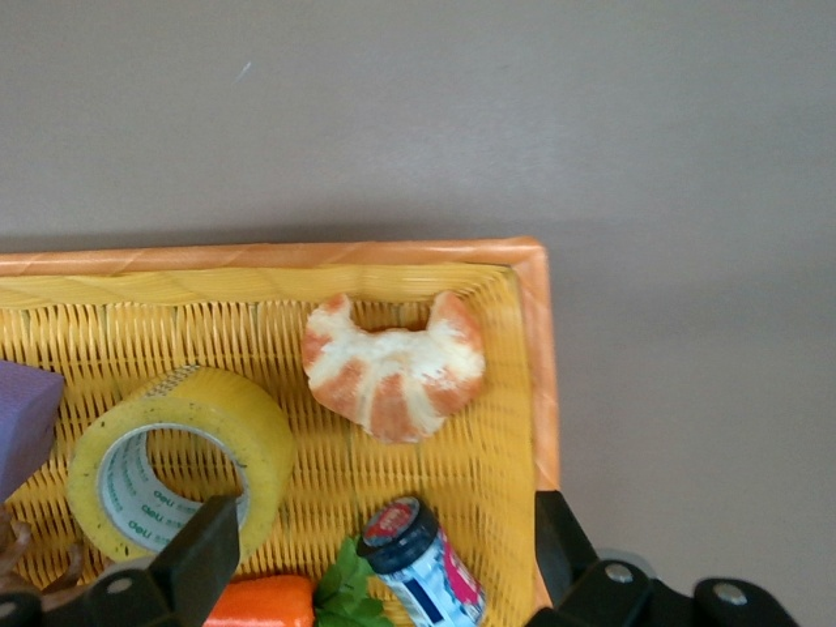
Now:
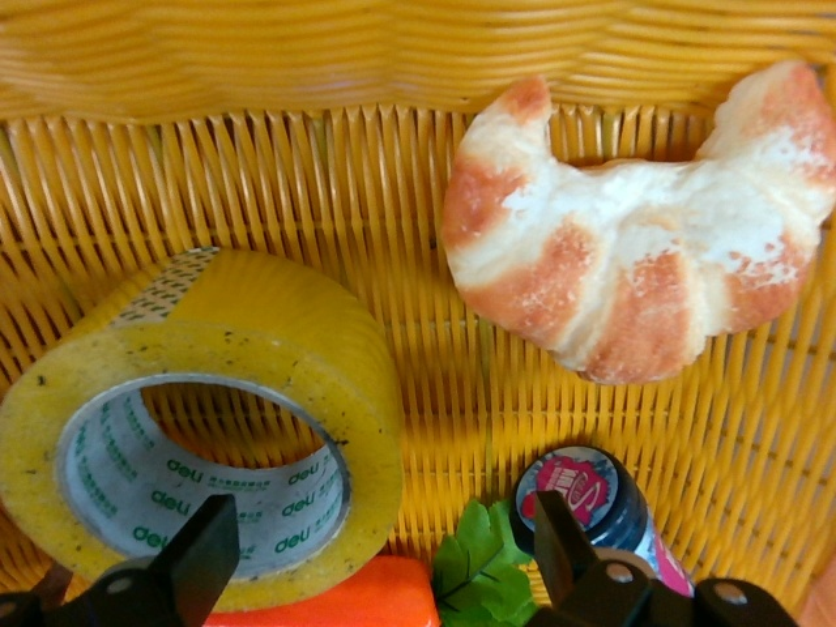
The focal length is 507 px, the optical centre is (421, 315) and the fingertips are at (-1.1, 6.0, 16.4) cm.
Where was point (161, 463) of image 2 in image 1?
[150, 491]
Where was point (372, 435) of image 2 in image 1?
[259, 463]
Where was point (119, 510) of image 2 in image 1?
[123, 509]
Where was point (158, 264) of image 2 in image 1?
[166, 373]
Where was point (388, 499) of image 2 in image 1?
[269, 504]
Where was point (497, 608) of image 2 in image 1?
[350, 606]
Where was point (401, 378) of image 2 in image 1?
[298, 445]
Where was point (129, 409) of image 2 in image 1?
[138, 455]
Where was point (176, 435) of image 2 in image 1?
[162, 477]
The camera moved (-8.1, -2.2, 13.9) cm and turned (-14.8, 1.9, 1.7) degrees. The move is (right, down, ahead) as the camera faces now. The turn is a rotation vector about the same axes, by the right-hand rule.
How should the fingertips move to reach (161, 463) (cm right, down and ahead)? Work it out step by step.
In image 1: (150, 491)
Lens distortion: small
Without the rotation = (150, 491) rotated by (14.8, -1.9, -1.7) degrees = (147, 363)
Disparity in y = 363 − 463 = -100 px
Pixels from centre = 363 − 315 = 48 px
Depth = (focal length × move down − pixels from centre × move ahead) / disparity = (507 × (-2.2) − 48 × 13.9) / (-100) = (-1115.4 − 667.2) / (-100) = -1782.6 / (-100) = 17.8 cm
Right of the camera = (x − centre x) × depth / focal length = (161 − 421) × 17.8 / 507 = -9.1 cm
Down from the camera = (y − centre y) × depth / focal length = (463 − 315) × 17.8 / 507 = 5.2 cm
Offset = (right, down, depth) − fingertips = (-9.1, 5.2, 17.8) − (-1.1, 6.0, 16.4) = (-8.0, -0.8, 1.4) cm
Between the fingers? no
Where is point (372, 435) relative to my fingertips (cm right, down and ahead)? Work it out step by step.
In image 1: (259, 463)
Lens distortion: small
Without the rotation = (259, 463) rotated by (14.8, -1.9, -1.7) degrees = (250, 334)
Disparity in x = 250 − 372 = -122 px
Pixels from centre = 250 − 421 = -171 px
Depth = (focal length × move right − pixels from centre × move ahead) / disparity = (507 × (-8.1) − (-171) × 13.9) / (-122) = (-4106.7 − (-2376.9)) / (-122) = -1729.8 / (-122) = 14.2 cm
Right of the camera = (x − centre x) × depth / focal length = (372 − 421) × 14.2 / 507 = -1.4 cm
Down from the camera = (y − centre y) × depth / focal length = (435 − 315) × 14.2 / 507 = 3.4 cm
Offset = (right, down, depth) − fingertips = (-1.4, 3.4, 14.2) − (-1.1, 6.0, 16.4) = (-0.3, -2.6, -2.2) cm
Between the fingers? no
